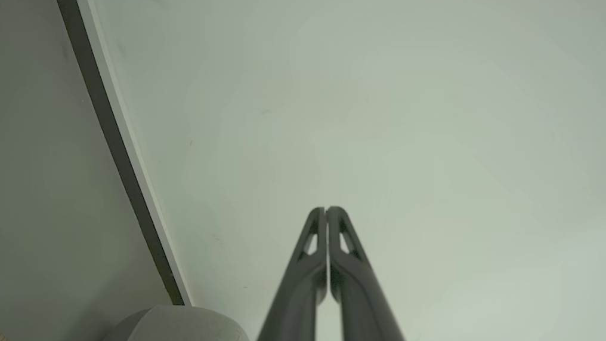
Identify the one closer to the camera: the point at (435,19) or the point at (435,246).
The point at (435,19).
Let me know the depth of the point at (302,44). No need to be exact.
About 56 cm.
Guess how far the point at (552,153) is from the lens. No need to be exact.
About 61 cm.
